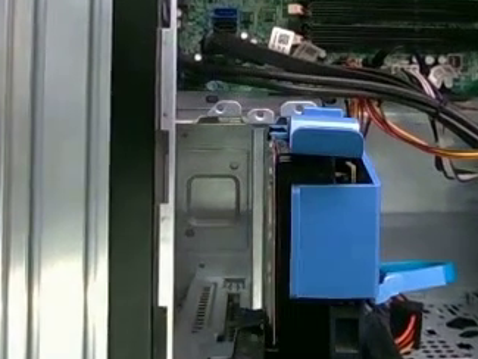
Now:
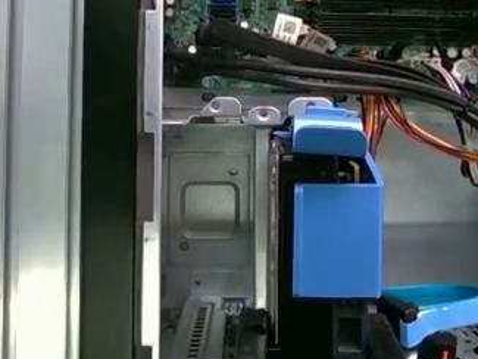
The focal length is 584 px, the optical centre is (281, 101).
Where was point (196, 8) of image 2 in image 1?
[201, 19]
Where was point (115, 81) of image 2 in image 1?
[137, 88]
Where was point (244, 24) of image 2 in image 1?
[244, 35]
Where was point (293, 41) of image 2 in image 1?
[287, 51]
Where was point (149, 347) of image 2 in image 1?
[164, 309]
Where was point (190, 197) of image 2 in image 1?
[195, 189]
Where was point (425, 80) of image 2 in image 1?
[404, 85]
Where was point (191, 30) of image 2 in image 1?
[197, 39]
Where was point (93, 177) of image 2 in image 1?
[119, 167]
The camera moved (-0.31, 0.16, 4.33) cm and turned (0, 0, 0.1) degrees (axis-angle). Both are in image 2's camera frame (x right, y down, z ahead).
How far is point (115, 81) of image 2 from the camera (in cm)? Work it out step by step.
Match in image 1: (137, 88)
Lens distortion: small
Without the rotation = (137, 88) rotated by (0, 0, -0.1) degrees = (137, 88)
Disparity in x = 137 - 115 = 22 px
Pixels from centre = 137 - 281 = -144 px
Depth = (focal length * move right - pixels from centre * move ahead) / disparity = (584 * (-0.31) - (-144) * 4.33) / 22 = (-181.04 - (-623.52)) / 22 = 442.48 / 22 = 20.1 cm
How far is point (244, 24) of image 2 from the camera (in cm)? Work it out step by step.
Match in image 1: (244, 35)
Lens distortion: small
Without the rotation = (244, 35) rotated by (0, 0, -0.1) degrees = (244, 35)
Disparity in y = 35 - 24 = 11 px
Pixels from centre = 35 - 101 = -66 px
Depth = (focal length * move down - pixels from centre * move ahead) / disparity = (584 * 0.16 - (-66) * 4.33) / 11 = (93.44 - (-285.78)) / 11 = 379.22 / 11 = 34.5 cm
